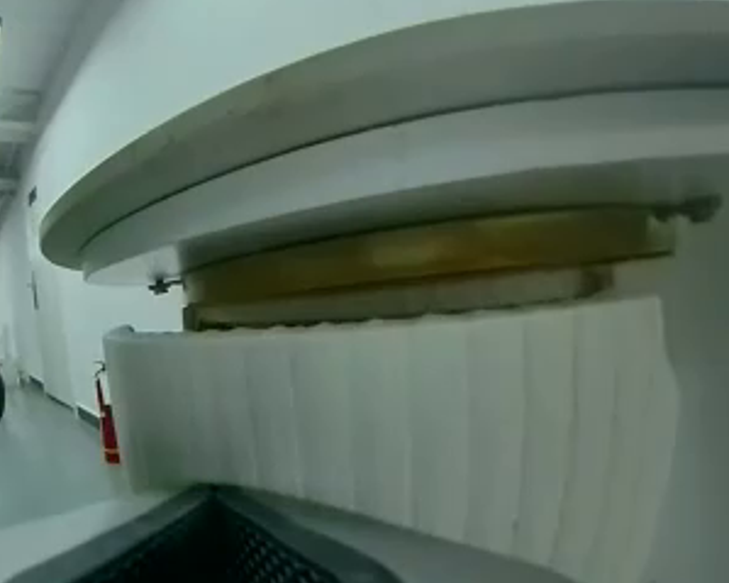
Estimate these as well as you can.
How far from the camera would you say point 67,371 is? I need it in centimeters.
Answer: 199.1 cm
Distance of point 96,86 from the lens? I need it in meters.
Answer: 1.438 m
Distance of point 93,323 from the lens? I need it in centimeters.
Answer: 160.6 cm
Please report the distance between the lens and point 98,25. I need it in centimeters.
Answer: 140.0 cm
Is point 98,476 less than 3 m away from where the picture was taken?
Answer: Yes
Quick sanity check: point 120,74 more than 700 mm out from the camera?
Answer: Yes
